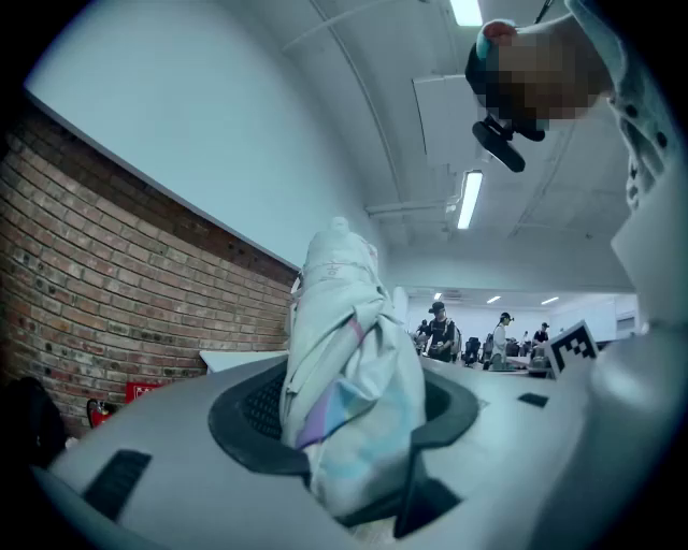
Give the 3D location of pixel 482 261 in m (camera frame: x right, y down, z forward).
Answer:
(3.097, -0.322, 3.002)

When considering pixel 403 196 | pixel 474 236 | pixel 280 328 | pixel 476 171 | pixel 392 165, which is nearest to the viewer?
pixel 280 328

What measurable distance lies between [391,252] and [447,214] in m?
1.634

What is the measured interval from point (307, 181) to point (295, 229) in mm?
457

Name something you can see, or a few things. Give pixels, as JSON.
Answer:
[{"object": "brick wall", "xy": [96, 290]}]

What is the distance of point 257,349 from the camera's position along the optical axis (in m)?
1.030

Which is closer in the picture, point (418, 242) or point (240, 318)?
point (240, 318)

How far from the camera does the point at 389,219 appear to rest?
3030 millimetres

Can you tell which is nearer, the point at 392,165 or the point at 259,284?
the point at 259,284

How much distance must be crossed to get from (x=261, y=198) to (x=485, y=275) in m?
4.227

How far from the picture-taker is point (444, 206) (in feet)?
6.425

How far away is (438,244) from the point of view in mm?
3461

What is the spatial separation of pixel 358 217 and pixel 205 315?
79.87 inches

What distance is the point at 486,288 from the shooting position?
291.3cm

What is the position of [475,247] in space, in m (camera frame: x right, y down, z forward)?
(2.992, -0.645, 3.082)

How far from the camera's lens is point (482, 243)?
3.019m

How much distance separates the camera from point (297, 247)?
3.887 ft

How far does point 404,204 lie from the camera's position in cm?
216.9
